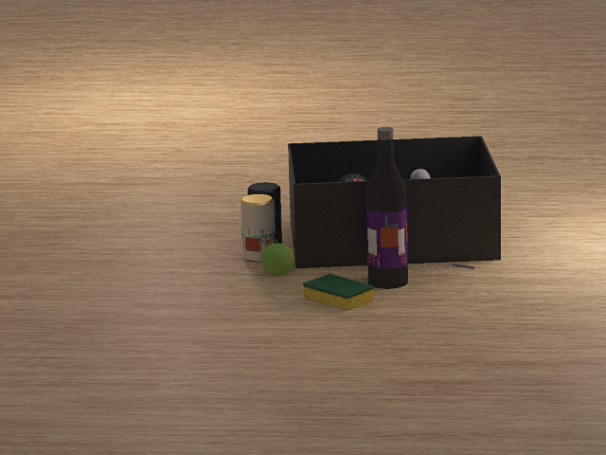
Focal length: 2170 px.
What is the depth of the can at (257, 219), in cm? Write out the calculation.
Real size ≈ 13.2 cm
Edges: (256, 194), (259, 261)
Size in pixels = √((259 − 256)² + (261 − 194)²) = 67 px
Depth = focal length × real size / size in pixels = 2170 × 13.2 / 67 = 427.5 cm
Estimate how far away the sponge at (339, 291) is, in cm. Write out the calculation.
Real size ≈ 13.1 cm
Edges: (304, 282), (371, 301)
Size in pixels = √((371 − 304)² + (301 − 282)²) = 70 px
Depth = focal length × real size / size in pixels = 2170 × 13.1 / 70 = 406.1 cm
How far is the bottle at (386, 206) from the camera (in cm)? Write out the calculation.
Real size ≈ 30.7 cm
Edges: (385, 127), (388, 288)
Size in pixels = √((388 − 385)² + (288 − 127)²) = 161 px
Depth = focal length × real size / size in pixels = 2170 × 30.7 / 161 = 413.8 cm
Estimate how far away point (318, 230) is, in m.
4.197
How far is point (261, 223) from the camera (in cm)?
423.4
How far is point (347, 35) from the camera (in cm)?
619.2
